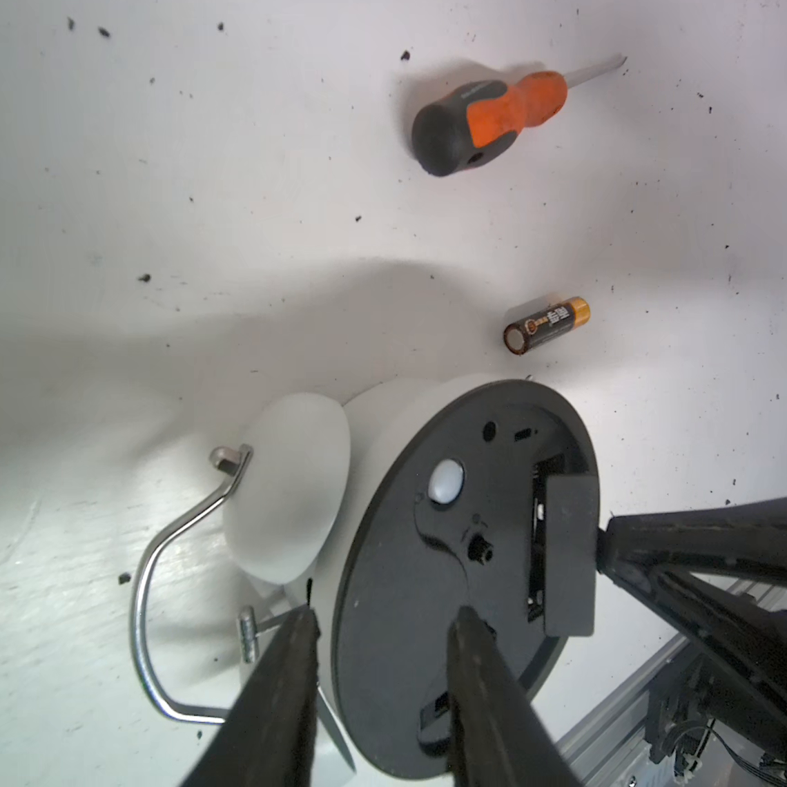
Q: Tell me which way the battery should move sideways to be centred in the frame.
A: left
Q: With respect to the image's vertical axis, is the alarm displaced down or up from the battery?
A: down
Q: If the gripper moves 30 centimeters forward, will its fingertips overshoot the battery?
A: yes
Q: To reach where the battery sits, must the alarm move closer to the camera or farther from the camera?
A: farther
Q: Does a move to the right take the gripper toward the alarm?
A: yes
